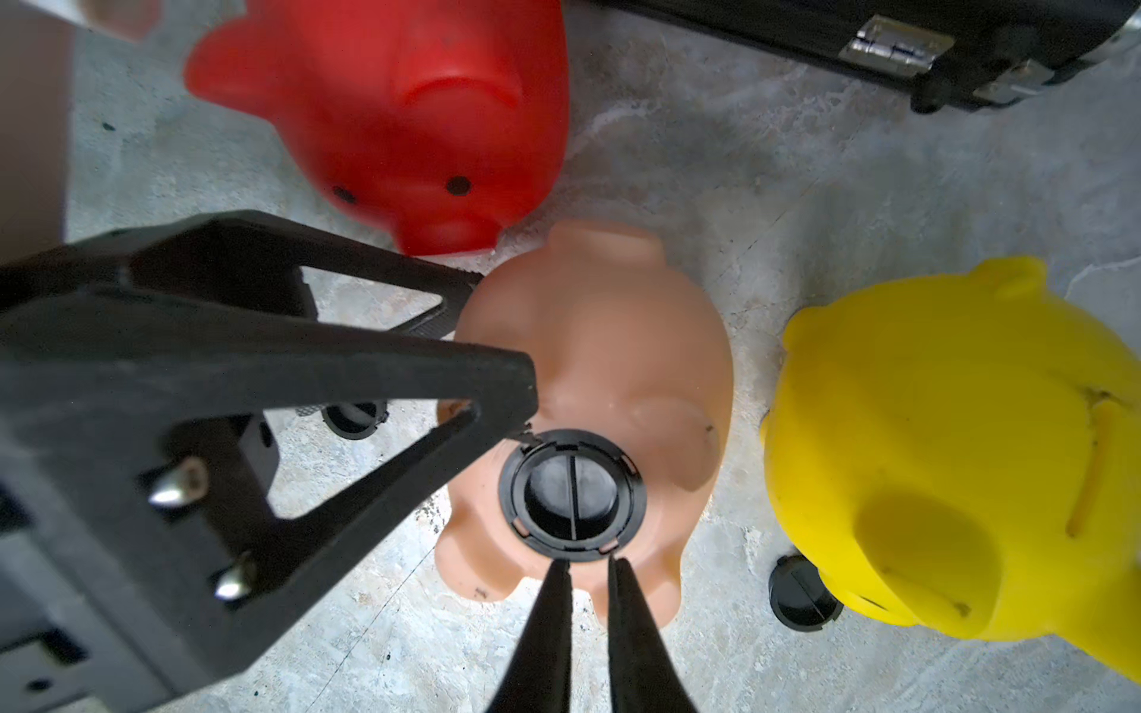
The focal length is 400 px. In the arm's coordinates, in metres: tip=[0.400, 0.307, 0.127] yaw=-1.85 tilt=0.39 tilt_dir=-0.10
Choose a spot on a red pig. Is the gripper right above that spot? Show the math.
Red pig: pixel (410, 97)
Spot straight below the gripper: (589, 523)
Error right in the picture ≈ -0.049 m
Error up in the picture ≈ 0.112 m
Picture right, in the arm's axes = (cos(yaw), sin(yaw)) = (cos(-1.85), sin(-1.85)) = (-0.276, -0.961)
Picture up, in the arm's axes = (-sin(yaw), cos(yaw)) = (0.961, -0.276)
Move = error right * picture right + error up * picture up = -0.049 * (-0.276, -0.961) + 0.112 * (0.961, -0.276) = (0.121, 0.016) m
Goal = tip + move = (0.400, 0.307) + (0.121, 0.016) = (0.521, 0.323) m
Distance to move = sqrt(0.121^2 + 0.016^2) = 0.122 m
Lined up (within 0.02 m)? 0.122 >= 0.02, so no
